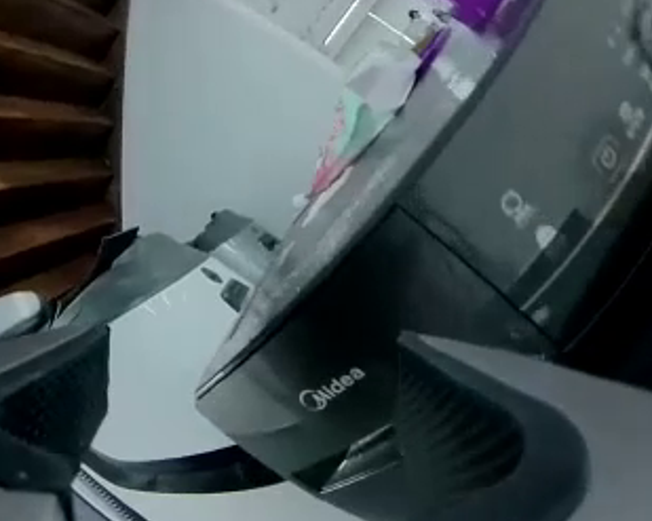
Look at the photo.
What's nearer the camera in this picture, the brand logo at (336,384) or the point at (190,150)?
Between the brand logo at (336,384) and the point at (190,150), the one that comes first in depth is the brand logo at (336,384).
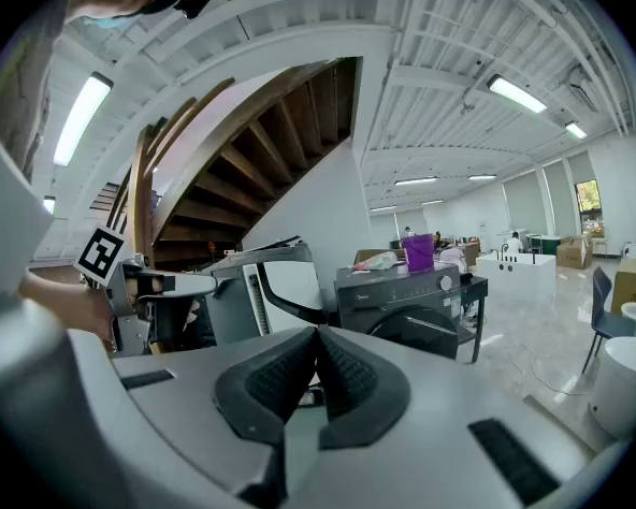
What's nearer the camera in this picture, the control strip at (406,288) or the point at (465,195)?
Between the control strip at (406,288) and the point at (465,195), the one that comes first in depth is the control strip at (406,288).
